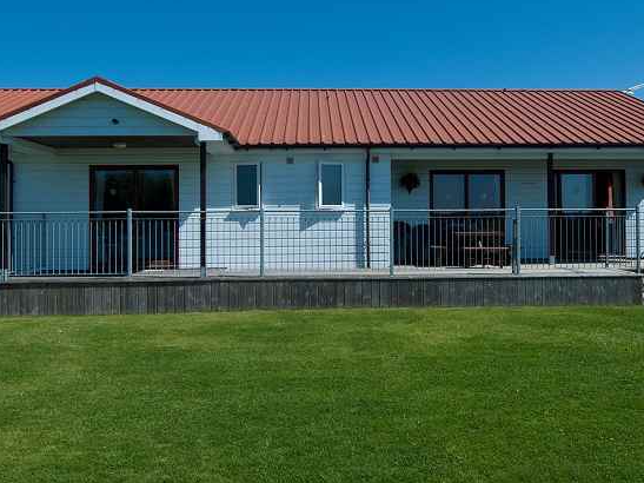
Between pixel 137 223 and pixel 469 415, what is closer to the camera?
pixel 469 415

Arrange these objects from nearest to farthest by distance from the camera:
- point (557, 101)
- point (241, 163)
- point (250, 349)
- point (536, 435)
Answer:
1. point (536, 435)
2. point (250, 349)
3. point (241, 163)
4. point (557, 101)

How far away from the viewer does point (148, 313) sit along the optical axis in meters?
10.6

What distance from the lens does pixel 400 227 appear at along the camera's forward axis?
14.3 metres

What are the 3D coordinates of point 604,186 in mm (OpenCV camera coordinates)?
(6821, -1353, 15690)

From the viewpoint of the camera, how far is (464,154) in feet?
45.9

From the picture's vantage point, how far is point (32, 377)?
6682mm

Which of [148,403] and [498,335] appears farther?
[498,335]

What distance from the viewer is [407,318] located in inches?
397

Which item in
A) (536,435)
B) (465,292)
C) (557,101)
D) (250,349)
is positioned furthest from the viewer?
(557,101)

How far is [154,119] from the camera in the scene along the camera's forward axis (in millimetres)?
11011

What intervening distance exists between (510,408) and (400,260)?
8.19 m

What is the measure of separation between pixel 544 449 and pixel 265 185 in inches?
377

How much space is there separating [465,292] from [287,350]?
4.46 m

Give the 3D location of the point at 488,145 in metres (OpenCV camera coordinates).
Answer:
(3.55, -2.08, 13.61)

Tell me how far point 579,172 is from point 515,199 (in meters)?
1.79

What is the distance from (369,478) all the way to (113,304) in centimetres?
738

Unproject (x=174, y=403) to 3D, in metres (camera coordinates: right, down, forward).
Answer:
(-1.42, 1.55, 5.87)

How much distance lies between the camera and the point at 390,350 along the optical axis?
26.4 feet

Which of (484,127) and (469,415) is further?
(484,127)

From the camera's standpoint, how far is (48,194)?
13.1m

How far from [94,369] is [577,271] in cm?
891

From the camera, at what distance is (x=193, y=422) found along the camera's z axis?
211 inches
